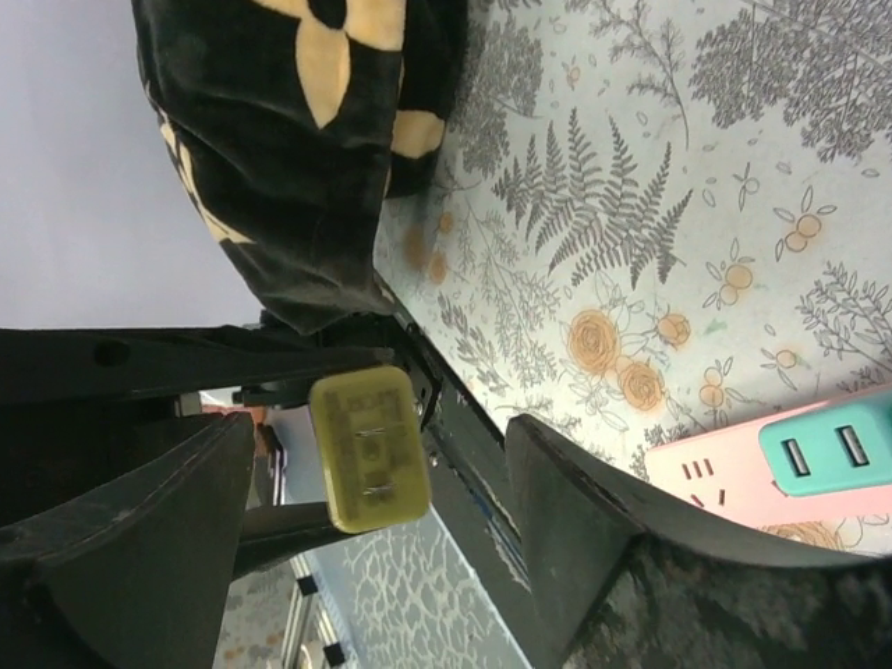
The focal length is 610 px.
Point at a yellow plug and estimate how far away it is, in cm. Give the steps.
Position in the image: (358, 400)
Edges: (356, 372), (386, 525)
Size in the image = sqrt((386 - 356)^2 + (525 - 372)^2) = 156 px
Physical size ≈ 4.0 cm
Depth = focal length * physical size / size in the image = 610 * 4.0 / 156 = 15.6 cm
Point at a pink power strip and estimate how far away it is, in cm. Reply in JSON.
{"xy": [708, 467], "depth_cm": 27.7}
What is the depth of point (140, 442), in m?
0.196
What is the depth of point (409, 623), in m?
0.631
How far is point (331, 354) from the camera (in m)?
0.181
